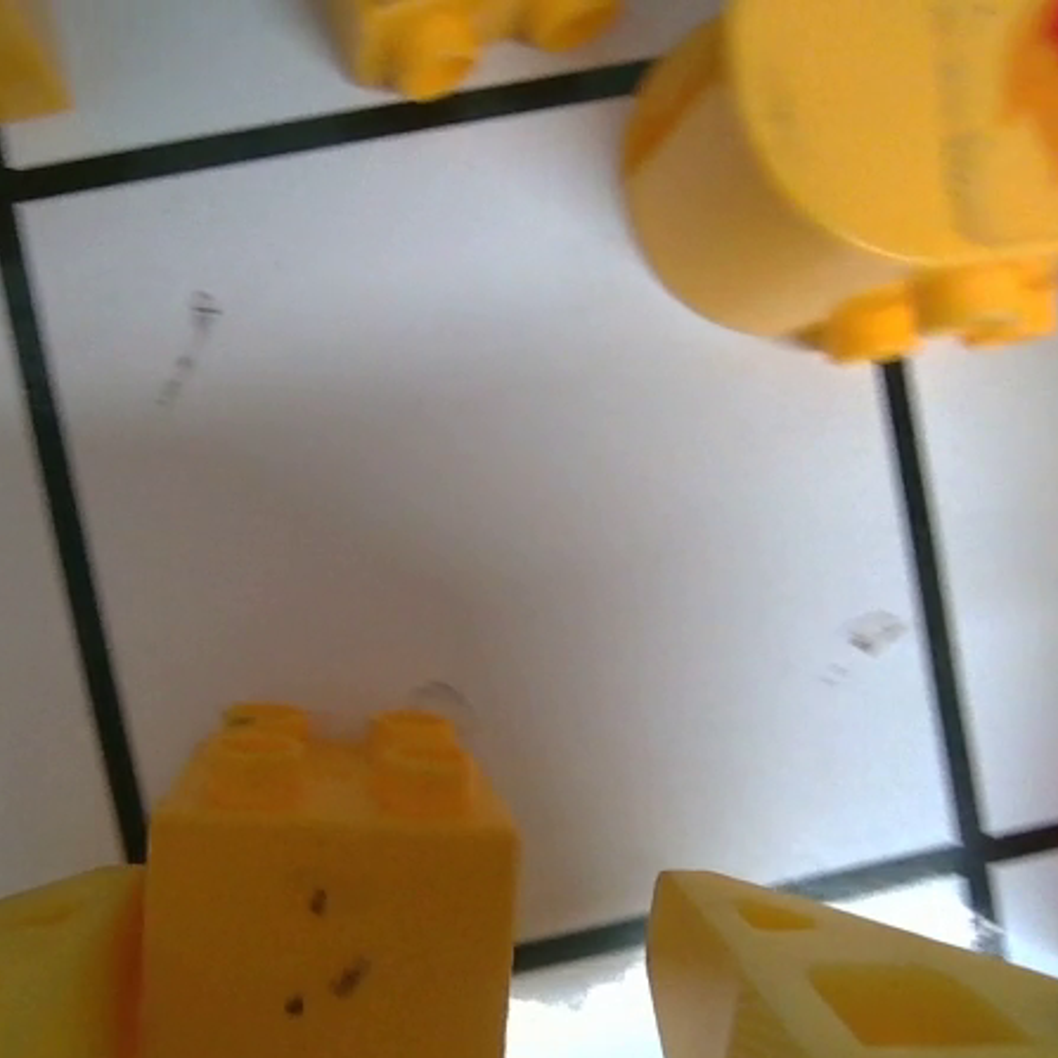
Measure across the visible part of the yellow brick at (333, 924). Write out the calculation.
True size ≈ 3.1 cm
Edges: (144, 916), (513, 933)
Size in the image = √((513 − 144)² + (933 − 916)²) = 369 px
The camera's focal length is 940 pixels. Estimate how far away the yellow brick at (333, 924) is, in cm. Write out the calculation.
Distance from the camera = focal length × true size / size in the image = 940 × 3.1 / 369 = 7.9 cm
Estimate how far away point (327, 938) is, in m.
0.077
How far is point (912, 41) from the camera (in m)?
0.079
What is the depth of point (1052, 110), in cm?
7.9
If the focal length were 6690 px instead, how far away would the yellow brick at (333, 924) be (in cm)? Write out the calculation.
Distance from the camera = focal length × true size / size in the image = 6690 × 3.1 / 369 = 56.2 cm
